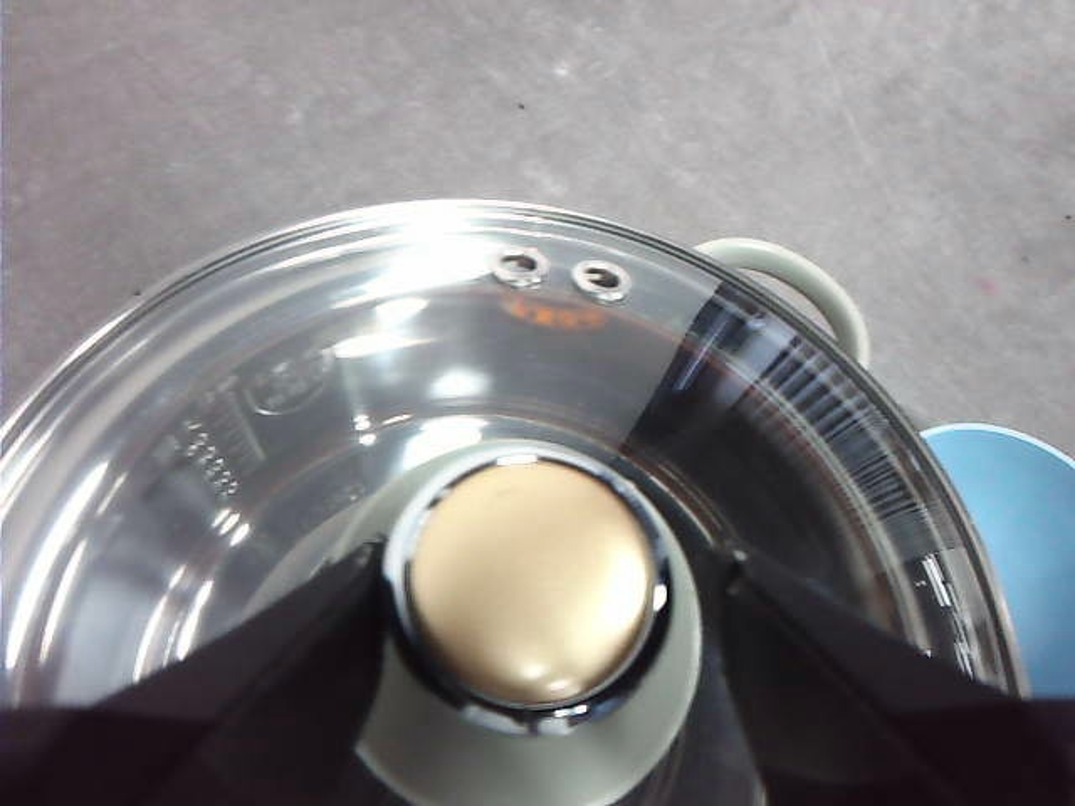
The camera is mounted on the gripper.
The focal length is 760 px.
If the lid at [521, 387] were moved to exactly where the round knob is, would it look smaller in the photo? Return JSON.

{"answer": "no"}

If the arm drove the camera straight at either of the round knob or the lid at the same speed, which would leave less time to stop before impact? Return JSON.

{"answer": "the round knob"}

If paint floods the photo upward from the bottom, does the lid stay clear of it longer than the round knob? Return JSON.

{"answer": "yes"}

